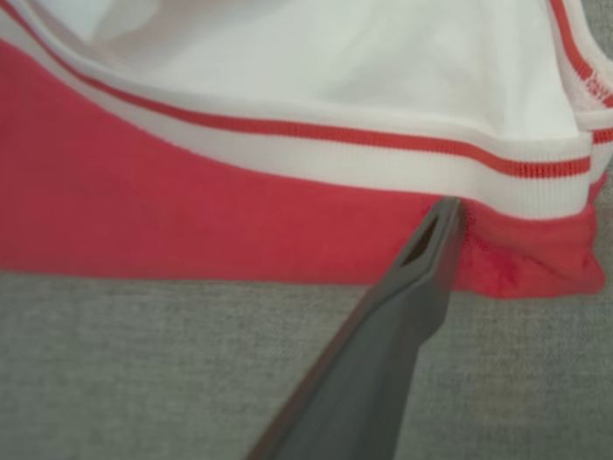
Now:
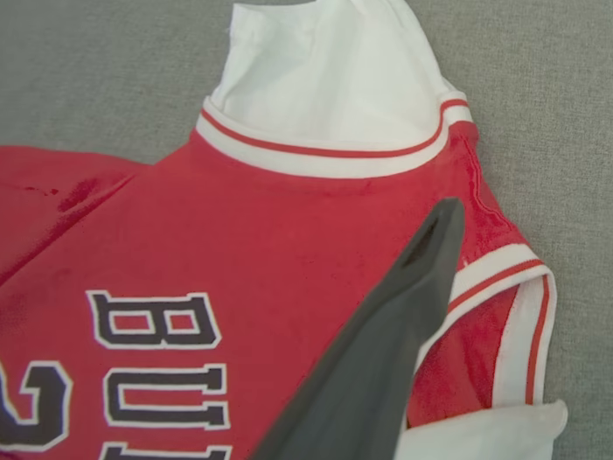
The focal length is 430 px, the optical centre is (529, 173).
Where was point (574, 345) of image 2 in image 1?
out of view
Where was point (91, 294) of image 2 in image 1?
out of view
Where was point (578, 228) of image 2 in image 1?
out of view
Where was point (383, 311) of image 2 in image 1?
on the gripper
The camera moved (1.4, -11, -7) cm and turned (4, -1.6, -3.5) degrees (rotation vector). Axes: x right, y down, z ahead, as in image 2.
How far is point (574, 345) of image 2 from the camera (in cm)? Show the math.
Same point in image 1: out of view, so can't triangulate
Depth by eye ≈ 19.4 cm
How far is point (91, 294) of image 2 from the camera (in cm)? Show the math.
Same point in image 1: out of view, so can't triangulate
Depth by eye ≈ 19.0 cm
